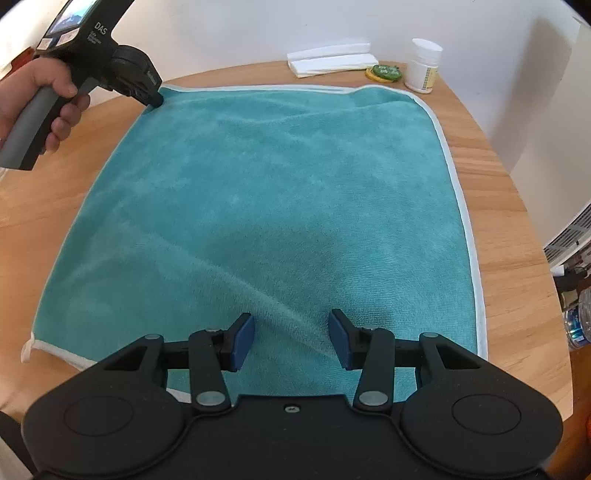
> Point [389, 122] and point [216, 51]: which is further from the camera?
point [216, 51]
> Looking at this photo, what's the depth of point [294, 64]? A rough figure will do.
324mm
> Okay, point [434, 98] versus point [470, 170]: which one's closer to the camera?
point [470, 170]
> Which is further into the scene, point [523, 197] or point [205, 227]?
point [523, 197]
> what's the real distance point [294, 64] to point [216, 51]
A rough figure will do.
120mm
